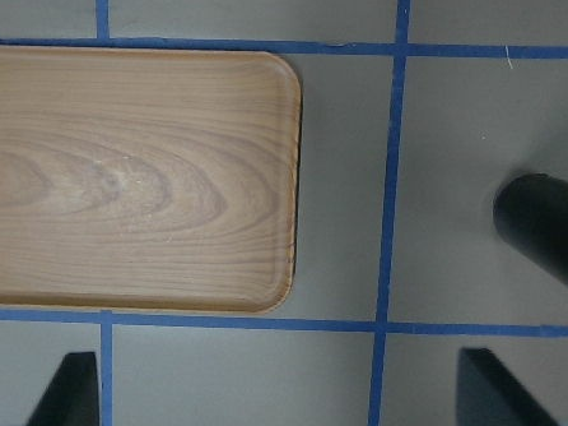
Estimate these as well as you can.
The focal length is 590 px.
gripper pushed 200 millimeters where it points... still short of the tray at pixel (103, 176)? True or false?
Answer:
true
